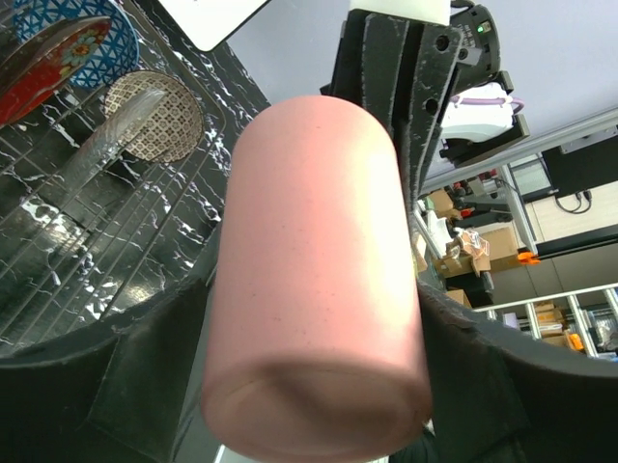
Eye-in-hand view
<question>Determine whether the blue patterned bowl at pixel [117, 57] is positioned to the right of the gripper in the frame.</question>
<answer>No</answer>
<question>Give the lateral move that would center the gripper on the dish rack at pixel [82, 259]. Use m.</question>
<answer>0.255 m to the left</answer>
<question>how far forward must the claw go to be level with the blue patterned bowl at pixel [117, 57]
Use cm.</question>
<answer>36.8 cm</answer>
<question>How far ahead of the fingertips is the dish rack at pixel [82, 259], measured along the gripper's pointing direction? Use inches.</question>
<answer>6.5 in</answer>
